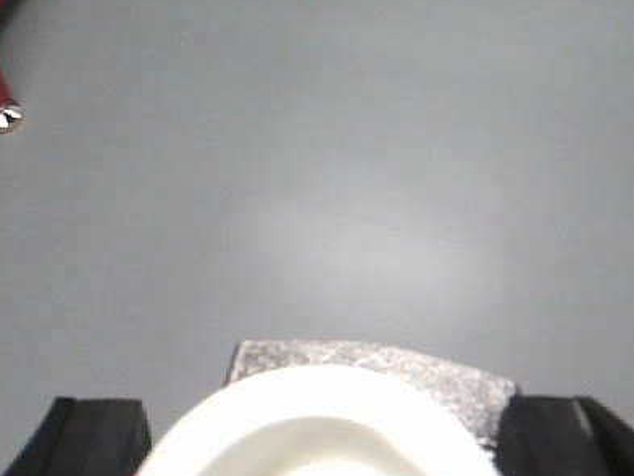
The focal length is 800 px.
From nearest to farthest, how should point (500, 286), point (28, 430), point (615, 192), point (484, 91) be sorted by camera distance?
point (28, 430) → point (500, 286) → point (615, 192) → point (484, 91)

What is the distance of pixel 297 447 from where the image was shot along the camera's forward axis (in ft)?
0.395

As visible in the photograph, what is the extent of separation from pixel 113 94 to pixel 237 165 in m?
0.307

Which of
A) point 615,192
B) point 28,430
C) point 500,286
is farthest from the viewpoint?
point 615,192

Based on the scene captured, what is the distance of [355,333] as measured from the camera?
1306 mm

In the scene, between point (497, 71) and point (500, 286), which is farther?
point (497, 71)

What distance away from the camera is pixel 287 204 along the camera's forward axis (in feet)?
4.751

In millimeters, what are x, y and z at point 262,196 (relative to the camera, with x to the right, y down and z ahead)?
(-100, -77, 1458)

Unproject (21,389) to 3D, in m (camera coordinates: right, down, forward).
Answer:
(-0.459, 0.236, 1.250)

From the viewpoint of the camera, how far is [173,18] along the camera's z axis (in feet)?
5.599

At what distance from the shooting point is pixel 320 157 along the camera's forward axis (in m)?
1.510

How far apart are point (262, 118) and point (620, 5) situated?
0.842 m

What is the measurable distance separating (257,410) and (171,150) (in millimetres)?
1426

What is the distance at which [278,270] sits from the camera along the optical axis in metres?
1.372

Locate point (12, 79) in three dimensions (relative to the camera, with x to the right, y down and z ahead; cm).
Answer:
(-60.5, -31.4, 159.7)

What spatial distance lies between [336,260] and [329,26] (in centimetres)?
58.4

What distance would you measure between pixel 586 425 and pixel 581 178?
1.412 m

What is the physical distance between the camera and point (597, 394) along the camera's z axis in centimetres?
123.6

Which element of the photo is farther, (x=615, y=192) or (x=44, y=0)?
(x=44, y=0)

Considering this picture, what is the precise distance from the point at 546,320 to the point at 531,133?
16.12 inches

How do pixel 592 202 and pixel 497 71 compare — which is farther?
pixel 497 71

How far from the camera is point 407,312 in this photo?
4.367 feet

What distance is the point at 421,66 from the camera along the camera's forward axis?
1.643 metres
